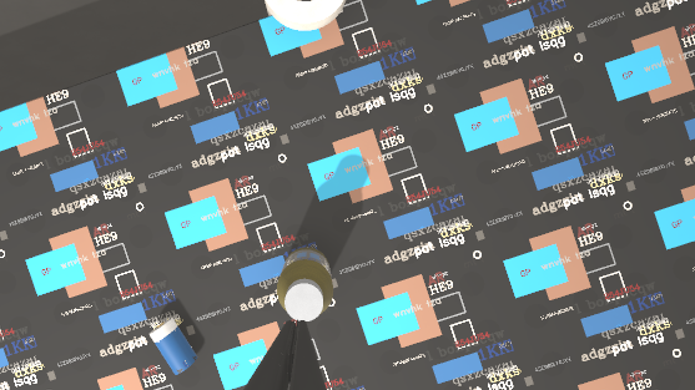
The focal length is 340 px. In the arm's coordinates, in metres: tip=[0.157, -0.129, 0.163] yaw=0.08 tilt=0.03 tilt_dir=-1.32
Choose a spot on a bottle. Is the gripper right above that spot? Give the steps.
Bottle: pixel (305, 284)
Going straight down, the gripper lands at: (306, 243)
Offset right in the picture: about 0.000 m
Offset up in the picture: about -0.015 m
Picture right, in the arm's axes = (cos(yaw), sin(yaw)) = (cos(0.08), sin(0.08)) = (0.997, 0.080)
Picture up, in the arm's axes = (-sin(yaw), cos(yaw)) = (-0.080, 0.997)
Move = offset right * picture right + offset up * picture up = 0.000 * (0.997, 0.080) + (-0.015) * (-0.080, 0.997) = (0.001, -0.015) m
Target = tip + move = (0.157, -0.129) + (0.001, -0.015) = (0.158, -0.144) m
Distance to move = sqrt(0.001^2 + (-0.015)^2) = 0.015 m
Lined up (within 0.02 m)? 0.015 < 0.02, so yes
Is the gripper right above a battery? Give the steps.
Battery: pixel (174, 345)
Going straight down, the gripper lands at: (306, 243)
Offset right in the picture: about -0.137 m
Offset up in the picture: about -0.096 m
Picture right, in the arm's axes = (cos(yaw), sin(yaw)) = (cos(0.08), sin(0.08)) = (0.997, 0.080)
Picture up, in the arm's axes = (-sin(yaw), cos(yaw)) = (-0.080, 0.997)
Move = offset right * picture right + offset up * picture up = -0.137 * (0.997, 0.080) + (-0.096) * (-0.080, 0.997) = (-0.129, -0.107) m
Target = tip + move = (0.157, -0.129) + (-0.129, -0.107) = (0.028, -0.236) m
Distance to move = sqrt((-0.129)^2 + (-0.107)^2) = 0.168 m
Lined up (within 0.02 m)? 0.168 >= 0.02, so no
